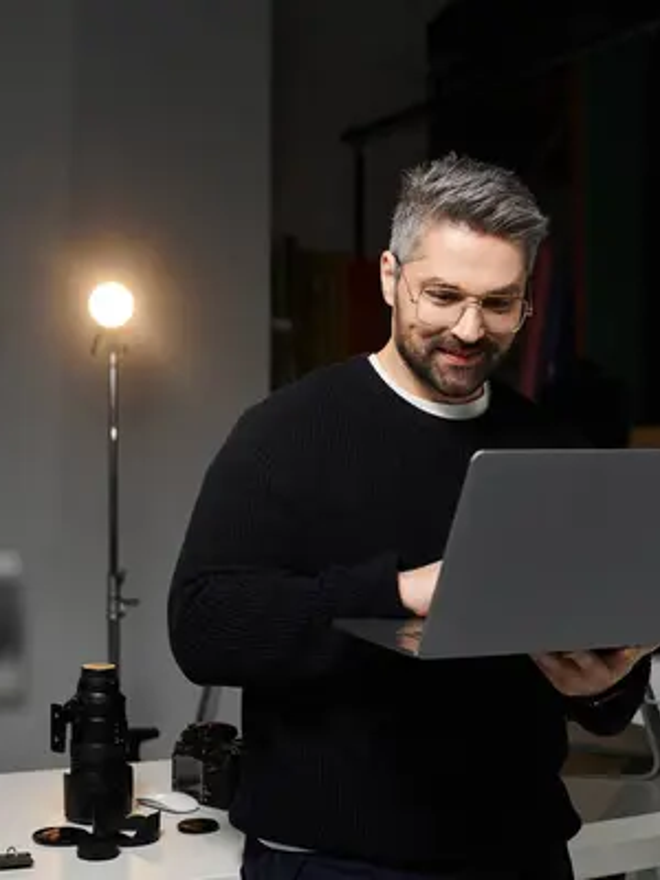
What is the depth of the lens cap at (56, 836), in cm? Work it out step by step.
Edge pixels: (31, 836), (87, 834)
Real size ≈ 6.9 cm
Apparent size = √((87 - 31)² + (836 - 834)²) = 56 px
Focal length ≈ 1340 px
Depth = focal length · real size / apparent size = 1340 · 6.9 / 56 = 165.1 cm
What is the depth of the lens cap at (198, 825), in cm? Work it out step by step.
Edge pixels: (176, 826), (219, 826)
Real size ≈ 5.5 cm
Apparent size = 219 - 176 = 43 px
Depth = focal length · real size / apparent size = 1340 · 5.5 / 43 = 171.4 cm
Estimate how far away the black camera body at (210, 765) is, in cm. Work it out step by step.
Edge pixels: (209, 720), (210, 807)
Real size ≈ 11.7 cm
Apparent size = √((210 - 209)² + (807 - 720)²) = 87 px
Depth = focal length · real size / apparent size = 1340 · 11.7 / 87 = 180.2 cm
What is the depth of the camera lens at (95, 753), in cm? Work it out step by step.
Edge pixels: (86, 664), (103, 823)
Real size ≈ 20.2 cm
Apparent size = √((103 - 86)² + (823 - 664)²) = 160 px
Depth = focal length · real size / apparent size = 1340 · 20.2 / 160 = 169.2 cm
